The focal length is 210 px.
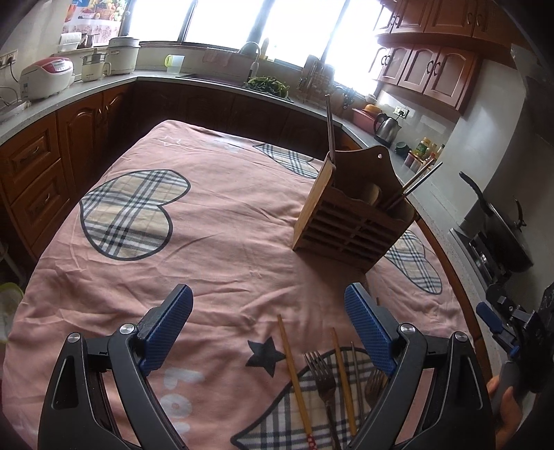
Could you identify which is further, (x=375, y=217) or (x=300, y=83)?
(x=300, y=83)

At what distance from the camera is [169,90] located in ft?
3.440

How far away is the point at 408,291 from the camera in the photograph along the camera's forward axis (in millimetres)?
329

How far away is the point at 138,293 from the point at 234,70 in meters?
1.821

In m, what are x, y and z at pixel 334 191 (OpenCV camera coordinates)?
(0.083, -0.044, 0.251)

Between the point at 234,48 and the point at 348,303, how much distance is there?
210.4cm

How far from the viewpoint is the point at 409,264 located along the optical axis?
0.392 metres

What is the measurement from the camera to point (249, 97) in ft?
3.726

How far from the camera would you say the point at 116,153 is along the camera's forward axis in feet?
3.630

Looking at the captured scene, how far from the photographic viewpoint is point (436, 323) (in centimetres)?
27.7

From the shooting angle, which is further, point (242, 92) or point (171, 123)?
point (242, 92)

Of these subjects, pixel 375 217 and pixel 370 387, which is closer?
pixel 370 387

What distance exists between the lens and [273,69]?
141.6 centimetres

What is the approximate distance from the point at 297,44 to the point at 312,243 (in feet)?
6.590

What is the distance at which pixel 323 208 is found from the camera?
0.882 ft

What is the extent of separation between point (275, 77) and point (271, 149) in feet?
4.405

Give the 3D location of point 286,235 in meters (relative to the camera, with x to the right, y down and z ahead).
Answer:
(0.031, 0.013, 0.339)
